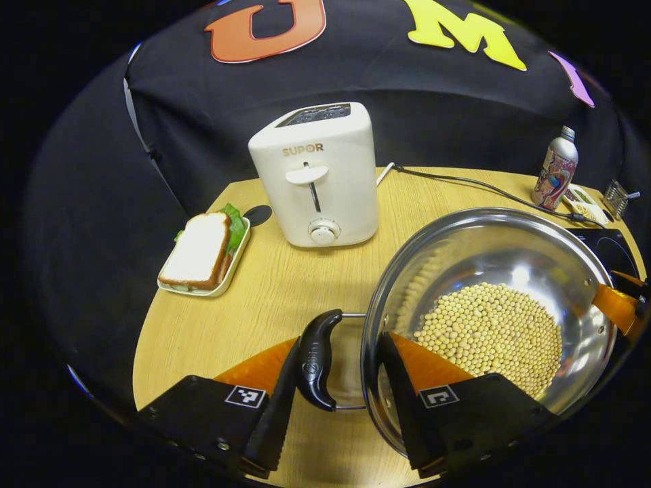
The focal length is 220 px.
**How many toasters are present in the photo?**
One toaster

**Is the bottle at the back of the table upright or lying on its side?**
Upright

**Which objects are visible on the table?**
A white toaster, a sandwich in a container, a metal pot of soybean-like beans, and a bottle are among the objects visible.

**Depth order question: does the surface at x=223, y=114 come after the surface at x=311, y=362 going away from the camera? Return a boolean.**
True

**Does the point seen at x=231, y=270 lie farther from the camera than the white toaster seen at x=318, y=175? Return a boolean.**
True

